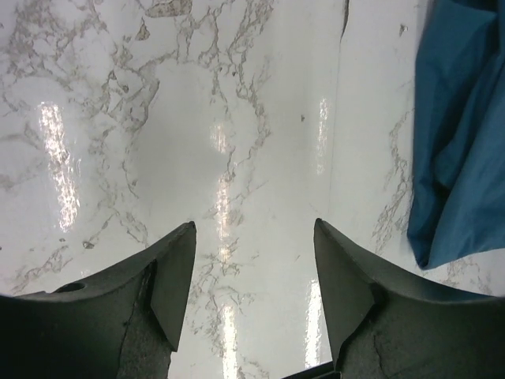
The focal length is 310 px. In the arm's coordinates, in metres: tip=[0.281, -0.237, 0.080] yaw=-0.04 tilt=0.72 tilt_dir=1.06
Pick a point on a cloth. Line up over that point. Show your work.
Cloth: at (456, 221)
Where the gripper would land: (217, 195)
Offset right in the image: about 0.205 m
Offset up in the image: about -0.037 m
Image right, in the arm's axes = (cos(yaw), sin(yaw)) = (cos(-0.04), sin(-0.04)) = (0.999, -0.040)
Image up, in the arm's axes = (-sin(yaw), cos(yaw)) = (0.040, 0.999)
Move = offset right * image right + offset up * image up = 0.205 * (0.999, -0.040) + (-0.037) * (0.040, 0.999) = (0.203, -0.045) m
New position = tip + move = (0.281, -0.237) + (0.203, -0.045) = (0.484, -0.282) m
Distance to move = sqrt(0.203^2 + (-0.045)^2) = 0.208 m
Already lined up (within 0.02 m)? 0.208 >= 0.02, so no
